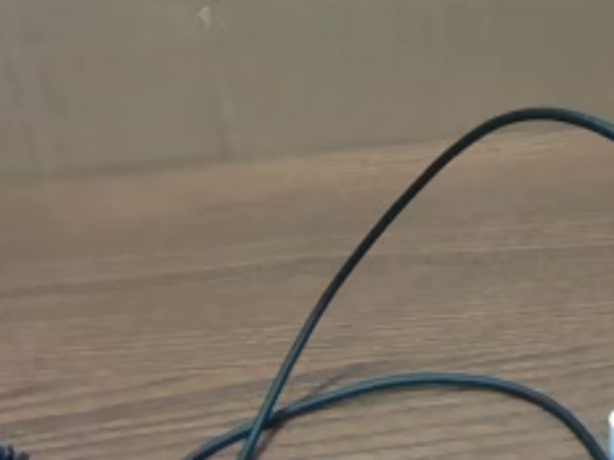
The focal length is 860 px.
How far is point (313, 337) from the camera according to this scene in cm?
44.6

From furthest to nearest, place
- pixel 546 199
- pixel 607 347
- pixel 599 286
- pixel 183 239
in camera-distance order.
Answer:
pixel 183 239 > pixel 546 199 > pixel 599 286 > pixel 607 347

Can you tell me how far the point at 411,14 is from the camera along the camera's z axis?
0.594m

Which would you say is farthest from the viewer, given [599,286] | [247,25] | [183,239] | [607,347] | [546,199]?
[247,25]

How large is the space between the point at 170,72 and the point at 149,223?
0.122 metres

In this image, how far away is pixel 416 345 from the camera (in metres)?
0.420

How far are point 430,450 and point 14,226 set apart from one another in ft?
1.242

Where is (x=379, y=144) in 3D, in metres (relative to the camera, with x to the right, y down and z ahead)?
(0.056, -0.065, 0.645)

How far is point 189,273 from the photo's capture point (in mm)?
522

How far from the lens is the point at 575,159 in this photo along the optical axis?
22.17 inches

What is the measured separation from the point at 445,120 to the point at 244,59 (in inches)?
6.02

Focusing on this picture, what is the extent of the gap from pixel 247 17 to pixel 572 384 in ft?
1.196

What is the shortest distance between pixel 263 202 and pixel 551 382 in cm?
27.0

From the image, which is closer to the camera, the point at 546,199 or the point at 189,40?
the point at 546,199

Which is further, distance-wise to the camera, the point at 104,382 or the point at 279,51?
the point at 279,51

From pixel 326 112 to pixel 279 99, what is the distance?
36 mm

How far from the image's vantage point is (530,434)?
35.2cm

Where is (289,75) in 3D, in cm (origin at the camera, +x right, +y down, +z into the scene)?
(-1.1, -11.3, 63.1)

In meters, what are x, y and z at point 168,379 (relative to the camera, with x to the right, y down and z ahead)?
(-0.065, 0.071, 0.437)

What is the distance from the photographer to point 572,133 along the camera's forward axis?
1.977 feet

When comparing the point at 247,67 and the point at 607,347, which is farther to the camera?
the point at 247,67

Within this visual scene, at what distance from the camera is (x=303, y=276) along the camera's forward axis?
498 millimetres

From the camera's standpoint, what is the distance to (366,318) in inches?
17.69
